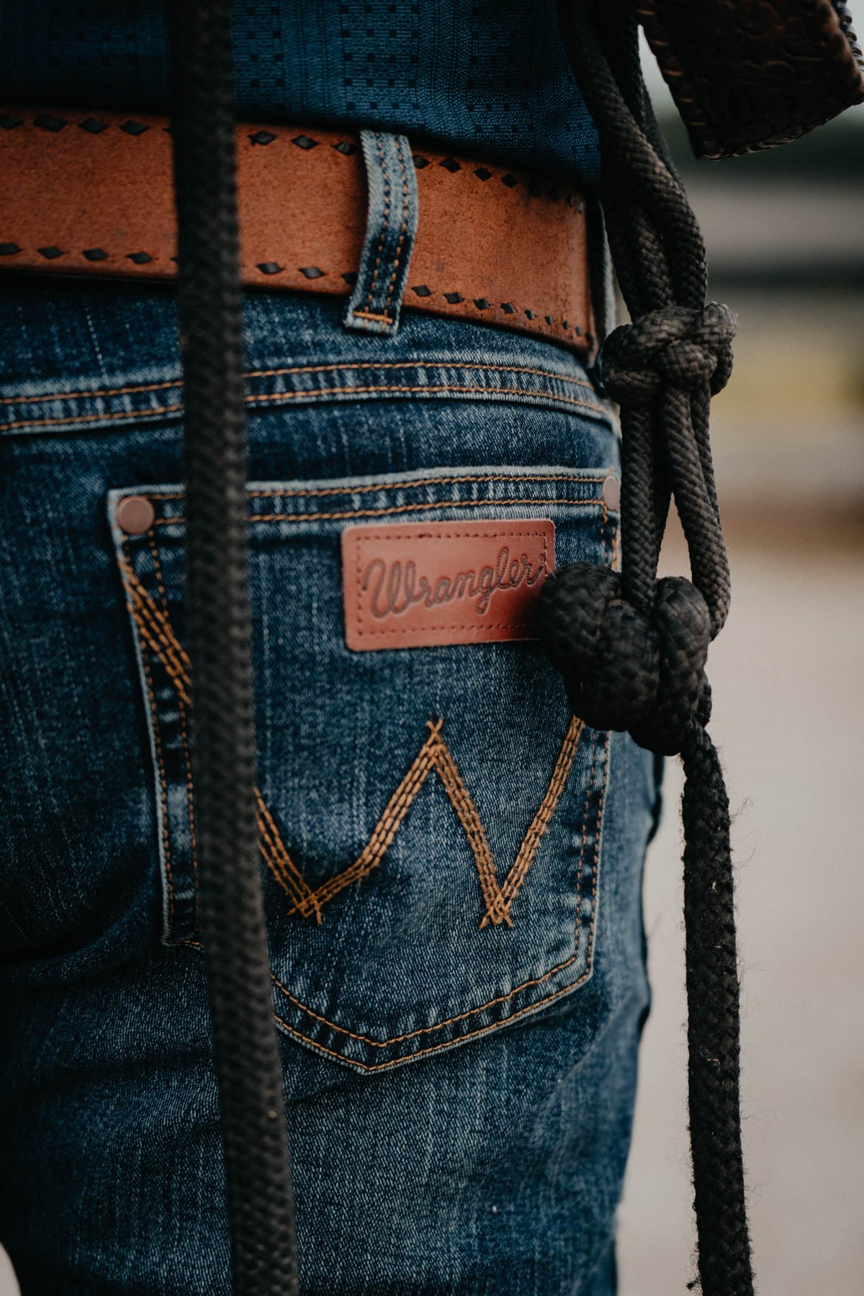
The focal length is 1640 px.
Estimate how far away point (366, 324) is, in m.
0.446
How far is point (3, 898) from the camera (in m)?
0.441
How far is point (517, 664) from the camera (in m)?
0.470
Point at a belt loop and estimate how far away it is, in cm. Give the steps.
Location: (385, 235)
Edge pixels: (374, 330), (395, 136)
Span in pixels = √((395 - 374)² + (330 - 136)²) = 195 px
Physical span ≈ 5.3 cm
Distance = focal length · physical span / span in pixels = 1640 · 5.3 / 195 = 44.6 cm
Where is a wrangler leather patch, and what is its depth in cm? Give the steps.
Location: (443, 581)
Edge pixels: (345, 594), (552, 568)
Span in pixels = √((552 - 345)² + (594 - 568)²) = 209 px
Physical span ≈ 5.8 cm
Distance = focal length · physical span / span in pixels = 1640 · 5.8 / 209 = 45.5 cm
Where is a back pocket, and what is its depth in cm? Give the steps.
Location: (389, 758)
Edge pixels: (327, 484), (456, 1043)
Span in pixels = √((456 - 327)² + (1043 - 484)²) = 574 px
Physical span ≈ 16.0 cm
Distance = focal length · physical span / span in pixels = 1640 · 16.0 / 574 = 45.7 cm
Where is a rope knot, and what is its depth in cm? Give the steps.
Location: (628, 654)
Edge pixels: (554, 573), (700, 723)
Span in pixels = √((700 - 554)² + (723 - 573)²) = 209 px
Physical span ≈ 5.8 cm
Distance = focal length · physical span / span in pixels = 1640 · 5.8 / 209 = 45.5 cm
